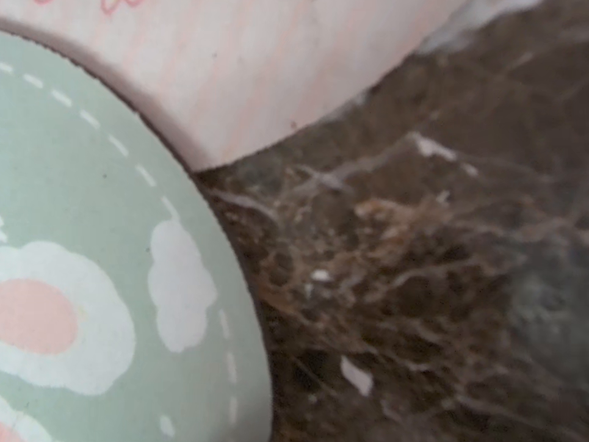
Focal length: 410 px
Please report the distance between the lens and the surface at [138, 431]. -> 98 millimetres.
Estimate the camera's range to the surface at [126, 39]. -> 76 millimetres.
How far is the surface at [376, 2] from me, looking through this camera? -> 69 millimetres.
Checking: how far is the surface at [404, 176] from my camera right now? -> 77 millimetres.
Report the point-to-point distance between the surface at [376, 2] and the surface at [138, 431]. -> 101 millimetres.
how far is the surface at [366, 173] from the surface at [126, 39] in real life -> 53 millimetres.
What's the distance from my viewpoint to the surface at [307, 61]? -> 73 millimetres.
